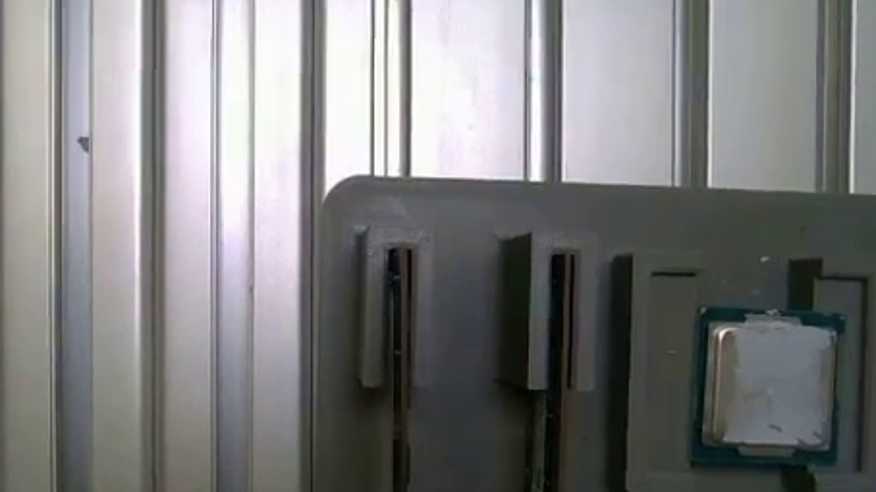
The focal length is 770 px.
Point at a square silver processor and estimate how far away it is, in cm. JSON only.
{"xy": [770, 375], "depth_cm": 17.8}
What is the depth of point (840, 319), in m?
0.181
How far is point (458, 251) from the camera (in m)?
0.185
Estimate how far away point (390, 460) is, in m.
0.185
